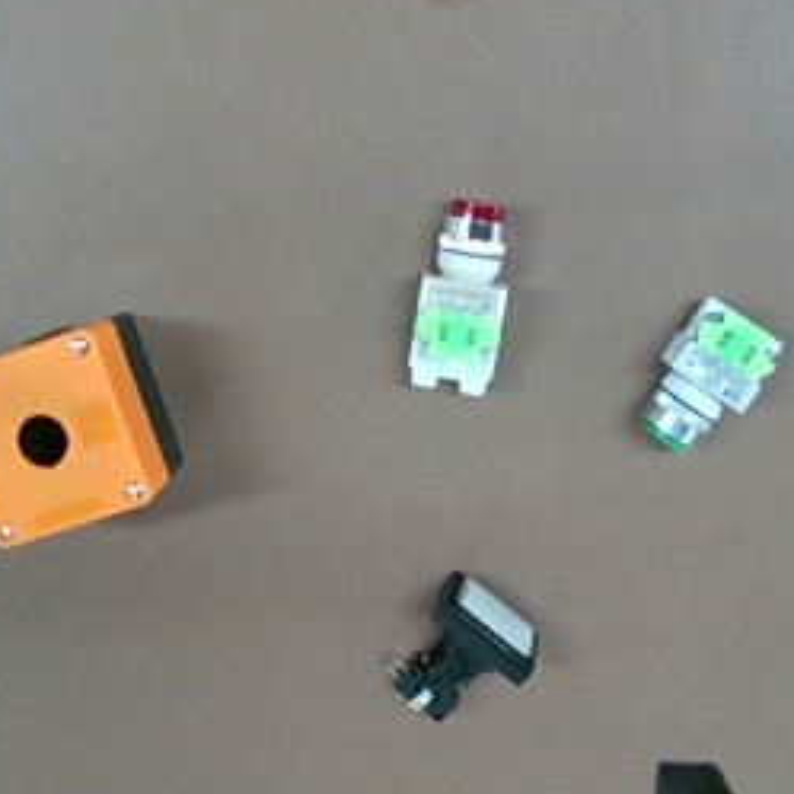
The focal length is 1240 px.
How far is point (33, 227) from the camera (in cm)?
55.7
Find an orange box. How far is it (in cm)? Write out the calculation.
Pixel: (65, 435)
Endpoints: (29, 341), (94, 521)
Apparent size = √((94 − 29)² + (521 − 341)²) = 191 px
Actual size ≈ 7.9 cm
Distance from the camera = focal length × actual size ÷ apparent size = 1240 × 7.9 ÷ 191 = 51.3 cm
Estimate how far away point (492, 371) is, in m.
0.552
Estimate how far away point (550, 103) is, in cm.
53.6
